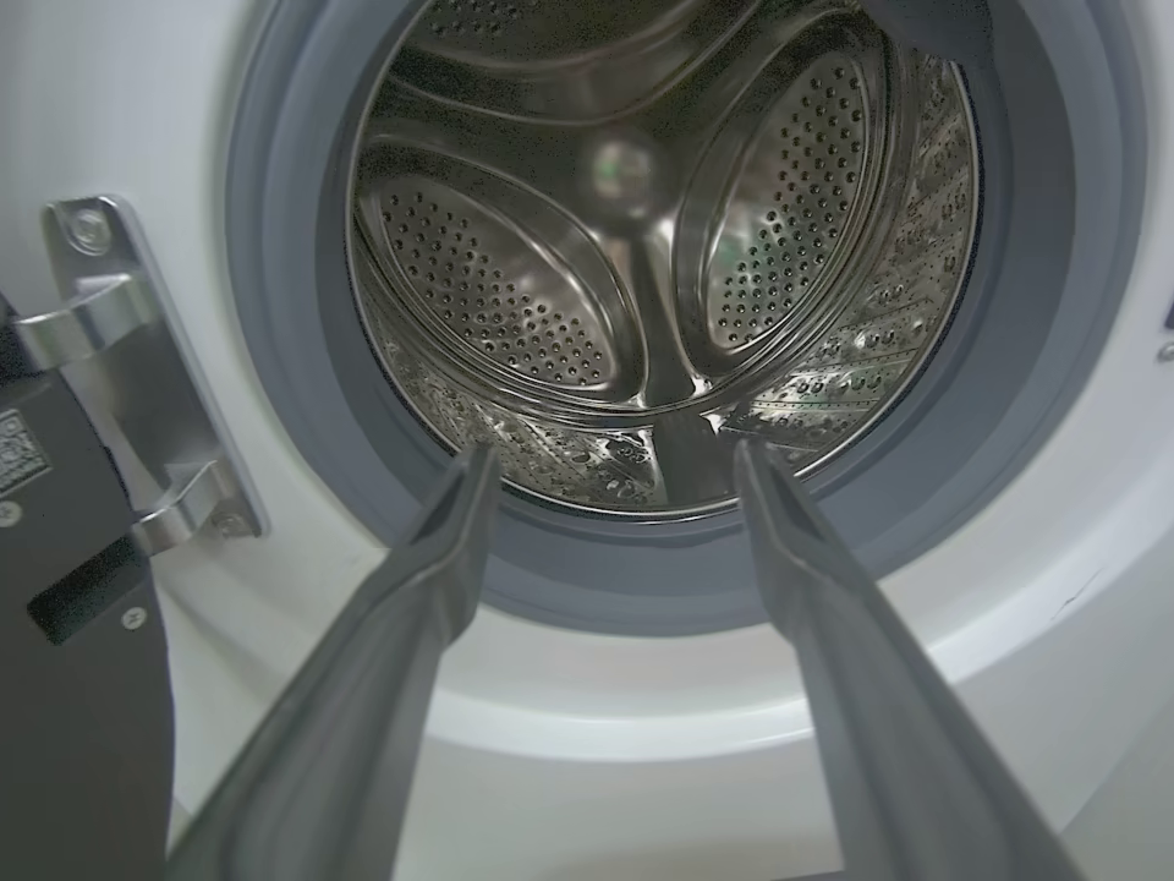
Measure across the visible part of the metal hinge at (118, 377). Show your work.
Physical span ≈ 12.2 cm
Edges: (46, 210), (187, 538)
Apparent span = √((187 - 46)² + (538 - 210)²) = 357 px
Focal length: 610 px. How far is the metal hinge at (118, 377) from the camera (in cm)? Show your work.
Depth = focal length · physical span / apparent span = 610 · 12.2 / 357 = 20.8 cm
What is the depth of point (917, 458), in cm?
31.3
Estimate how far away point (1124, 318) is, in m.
0.247
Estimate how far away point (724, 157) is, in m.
0.573
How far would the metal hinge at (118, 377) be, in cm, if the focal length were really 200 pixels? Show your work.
Depth = focal length · physical span / apparent span = 200 · 12.2 / 357 = 6.8 cm
